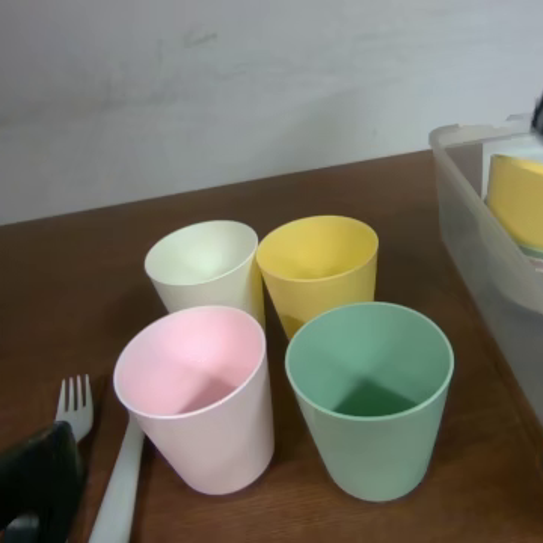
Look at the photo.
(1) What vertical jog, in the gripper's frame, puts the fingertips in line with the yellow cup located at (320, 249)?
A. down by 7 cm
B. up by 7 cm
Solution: A.
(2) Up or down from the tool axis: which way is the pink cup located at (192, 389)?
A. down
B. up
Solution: A.
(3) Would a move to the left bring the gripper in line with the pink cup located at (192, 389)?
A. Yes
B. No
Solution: A.
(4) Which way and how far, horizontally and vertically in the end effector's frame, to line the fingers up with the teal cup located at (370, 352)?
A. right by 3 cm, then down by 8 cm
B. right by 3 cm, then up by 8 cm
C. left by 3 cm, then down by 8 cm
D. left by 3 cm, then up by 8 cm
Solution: A.
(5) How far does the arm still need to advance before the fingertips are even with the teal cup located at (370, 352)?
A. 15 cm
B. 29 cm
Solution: A.
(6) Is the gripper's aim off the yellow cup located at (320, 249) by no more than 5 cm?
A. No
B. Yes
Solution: A.
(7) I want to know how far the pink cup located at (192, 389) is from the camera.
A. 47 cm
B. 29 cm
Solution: B.
